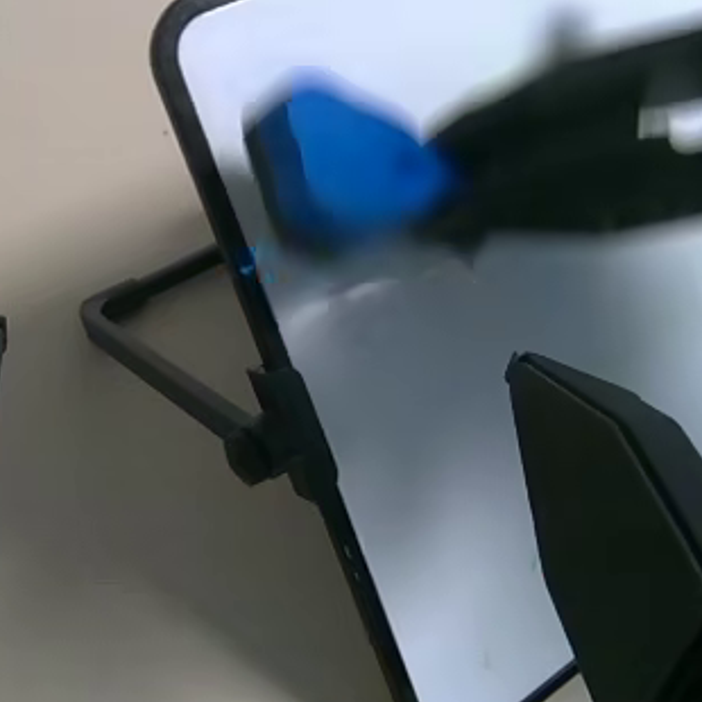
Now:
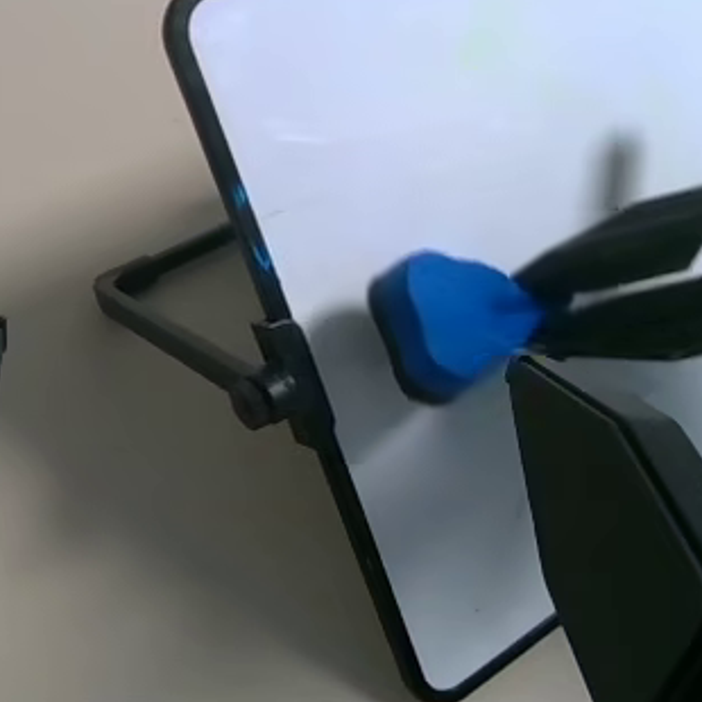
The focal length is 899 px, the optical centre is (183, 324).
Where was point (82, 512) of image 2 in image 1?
[68, 552]
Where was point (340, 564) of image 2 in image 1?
[339, 606]
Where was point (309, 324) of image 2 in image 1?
[308, 372]
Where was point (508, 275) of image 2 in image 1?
moved
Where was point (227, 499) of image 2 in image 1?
[220, 536]
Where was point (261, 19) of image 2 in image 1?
[255, 39]
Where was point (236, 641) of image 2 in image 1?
[230, 690]
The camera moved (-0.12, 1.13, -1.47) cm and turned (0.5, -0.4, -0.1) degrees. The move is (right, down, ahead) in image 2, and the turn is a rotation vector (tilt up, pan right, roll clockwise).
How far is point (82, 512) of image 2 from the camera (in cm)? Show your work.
Match in image 1: (68, 552)
Lens distortion: small
Corrected for the turn = (68, 552) rotated by (-0.5, 0.4, 0.1) degrees = (74, 560)
Shift in y = 560 - 512 = 48 px
Pixels from centre = 560 - 324 = 236 px
Depth = (focal length * move down - pixels from centre * move ahead) / shift = (899 * 1.13 - 236 * (-1.47)) / 48 = (1015.87 - (-346.92)) / 48 = 1362.79 / 48 = 28.4 cm
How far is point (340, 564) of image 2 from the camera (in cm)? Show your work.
Match in image 1: (339, 606)
Lens distortion: small
Corrected for the turn = (339, 606) rotated by (-0.5, 0.4, 0.1) degrees = (345, 615)
Shift in y = 615 - 564 = 51 px
Pixels from centre = 615 - 324 = 291 px
Depth = (focal length * move down - pixels from centre * move ahead) / shift = (899 * 1.13 - 291 * (-1.47)) / 51 = (1015.87 - (-427.77)) / 51 = 1443.64 / 51 = 28.3 cm
